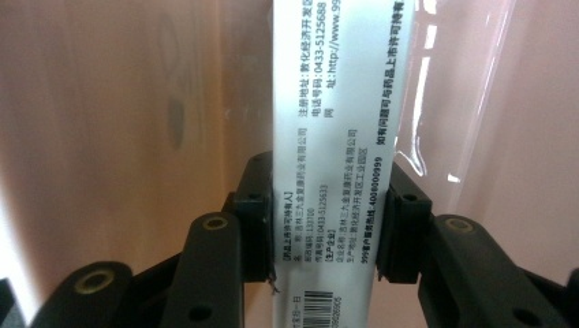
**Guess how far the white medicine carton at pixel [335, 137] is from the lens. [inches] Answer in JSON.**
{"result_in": 2.8}

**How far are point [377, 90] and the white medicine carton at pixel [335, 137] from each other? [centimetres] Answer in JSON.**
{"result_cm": 1.4}

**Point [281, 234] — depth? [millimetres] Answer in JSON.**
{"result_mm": 80}

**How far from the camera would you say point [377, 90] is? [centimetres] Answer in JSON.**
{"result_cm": 6.6}

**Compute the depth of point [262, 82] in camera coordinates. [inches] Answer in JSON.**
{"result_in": 6.3}

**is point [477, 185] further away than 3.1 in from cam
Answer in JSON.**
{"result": true}

